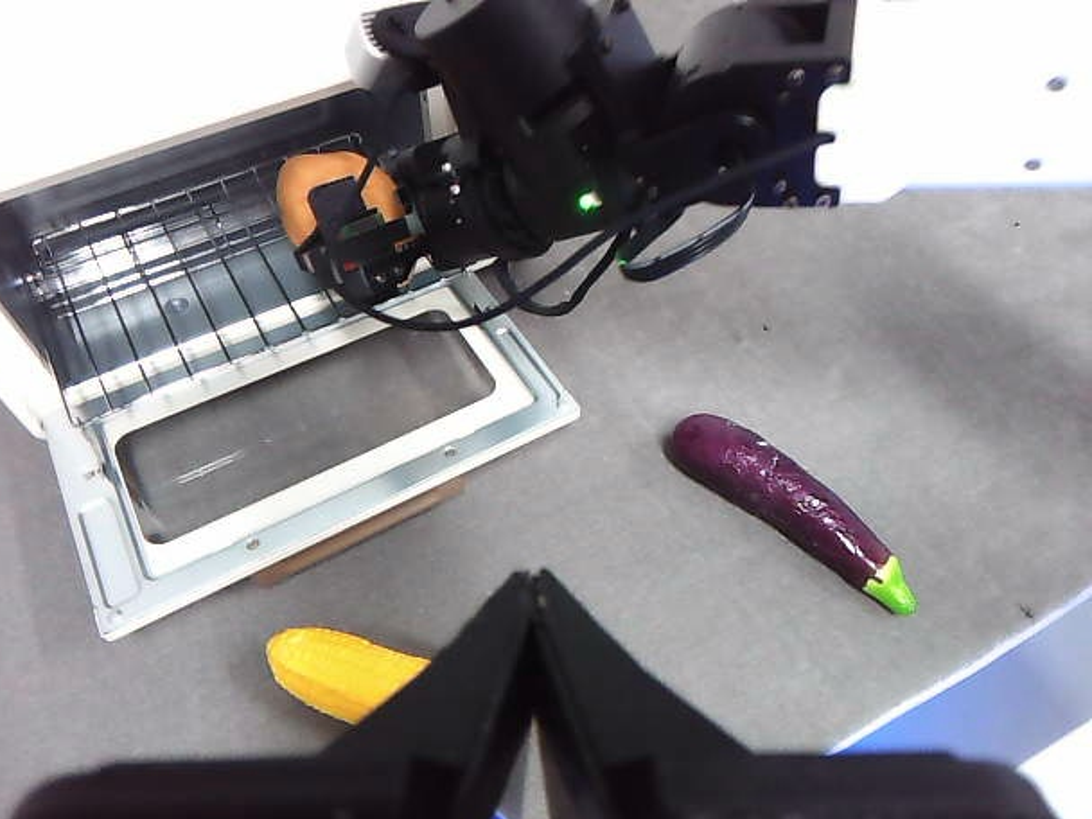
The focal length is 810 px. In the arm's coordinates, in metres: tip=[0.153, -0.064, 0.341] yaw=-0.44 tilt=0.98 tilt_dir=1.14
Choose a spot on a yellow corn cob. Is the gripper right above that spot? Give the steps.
Yellow corn cob: at (342, 674)
Where the gripper would land: below the picture
Gap right in the picture ≈ -0.102 m
Gap up in the picture ≈ 0.097 m
Picture right, in the arm's axes = (cos(yaw), sin(yaw)) = (cos(-0.44), sin(-0.44)) = (0.905, -0.426)
Picture up, in the arm's axes = (-sin(yaw), cos(yaw)) = (0.426, 0.905)
Move = gap right × picture right + gap up × picture up = -0.102 × (0.905, -0.426) + 0.097 × (0.426, 0.905) = (-0.051, 0.131) m
Goal = tip + move = (0.153, -0.064) + (-0.051, 0.131) = (0.102, 0.067) m
Distance to move = √((-0.051)² + 0.131²) = 0.141 m
Lined up (within 0.02 m)? 0.141 ≥ 0.02, so no
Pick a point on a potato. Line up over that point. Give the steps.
Potato: at (295, 180)
Where the gripper would land: below the picture
Gap right in the picture ≈ -0.138 m
Gap up in the picture ≈ 0.342 m
Picture right, in the arm's axes = (cos(yaw), sin(yaw)) = (cos(-0.44), sin(-0.44)) = (0.905, -0.426)
Picture up, in the arm's axes = (-sin(yaw), cos(yaw)) = (0.426, 0.905)
Move = gap right × picture right + gap up × picture up = -0.138 × (0.905, -0.426) + 0.342 × (0.426, 0.905) = (0.021, 0.368) m
Goal = tip + move = (0.153, -0.064) + (0.021, 0.368) = (0.174, 0.304) m
Distance to move = √(0.021² + 0.368²) = 0.369 m
Lined up before moving (within 0.02 m)? 0.369 ≥ 0.02, so no
